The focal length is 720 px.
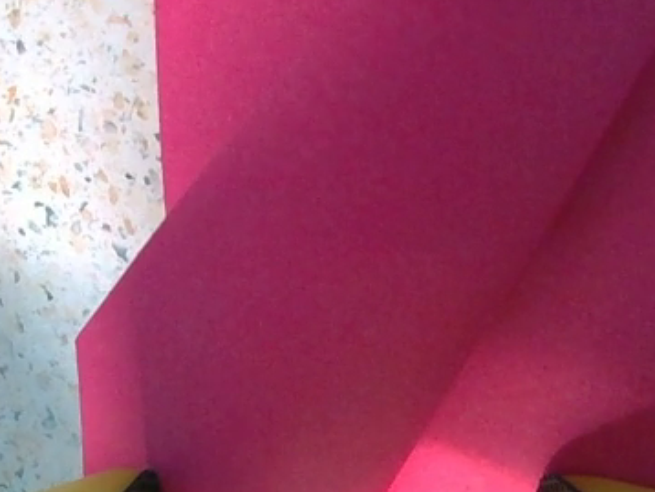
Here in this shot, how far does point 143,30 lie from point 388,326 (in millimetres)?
57

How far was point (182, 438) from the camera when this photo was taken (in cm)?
10.0

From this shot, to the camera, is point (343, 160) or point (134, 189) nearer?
point (343, 160)

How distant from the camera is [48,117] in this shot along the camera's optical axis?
120 mm

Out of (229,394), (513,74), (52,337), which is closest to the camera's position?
(513,74)

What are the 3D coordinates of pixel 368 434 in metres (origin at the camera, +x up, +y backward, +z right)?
(-0.025, -0.093, 0.005)

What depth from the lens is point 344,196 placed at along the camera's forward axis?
0.272ft

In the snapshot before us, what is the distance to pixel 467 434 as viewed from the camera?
91 mm

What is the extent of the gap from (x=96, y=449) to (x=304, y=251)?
1.94 inches

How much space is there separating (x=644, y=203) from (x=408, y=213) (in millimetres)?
25

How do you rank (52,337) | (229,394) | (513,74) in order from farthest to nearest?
1. (52,337)
2. (229,394)
3. (513,74)

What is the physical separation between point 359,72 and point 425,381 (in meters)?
0.039

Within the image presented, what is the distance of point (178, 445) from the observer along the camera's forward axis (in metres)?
0.101

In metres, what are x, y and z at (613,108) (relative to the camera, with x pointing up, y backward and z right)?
(0.014, -0.071, 0.029)

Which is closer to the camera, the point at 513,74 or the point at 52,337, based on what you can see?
the point at 513,74

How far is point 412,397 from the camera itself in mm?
91

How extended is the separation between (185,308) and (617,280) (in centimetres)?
5.4

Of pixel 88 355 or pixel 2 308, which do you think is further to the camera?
pixel 2 308

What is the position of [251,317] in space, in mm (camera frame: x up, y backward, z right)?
(-9, -91, -10)

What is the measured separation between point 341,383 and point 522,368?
0.073 ft

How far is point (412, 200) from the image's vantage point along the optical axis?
81mm

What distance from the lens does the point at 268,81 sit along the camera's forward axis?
3.67 inches

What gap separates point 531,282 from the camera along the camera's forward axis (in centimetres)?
8.2
